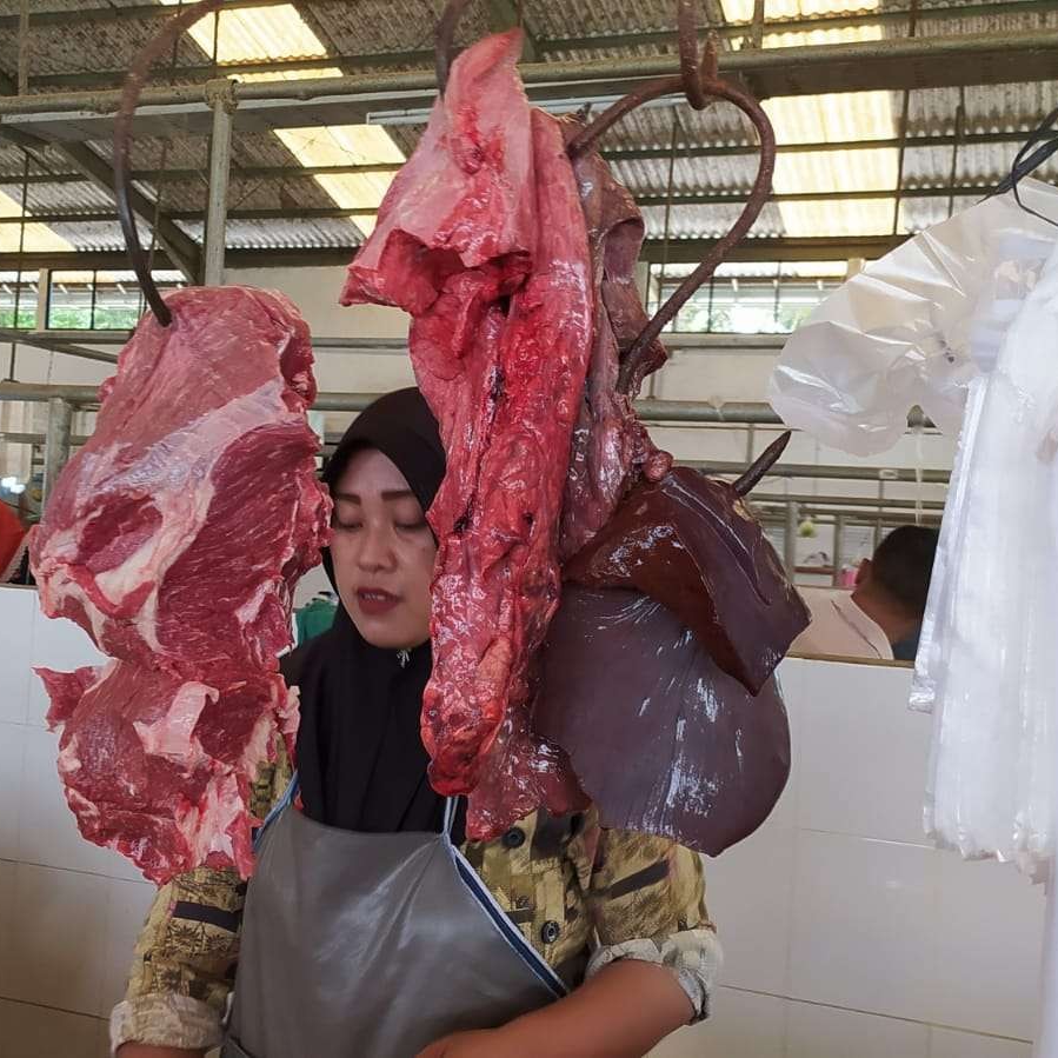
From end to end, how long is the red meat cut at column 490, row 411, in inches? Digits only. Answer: 19.3
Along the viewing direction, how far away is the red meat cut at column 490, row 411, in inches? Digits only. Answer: 38.0
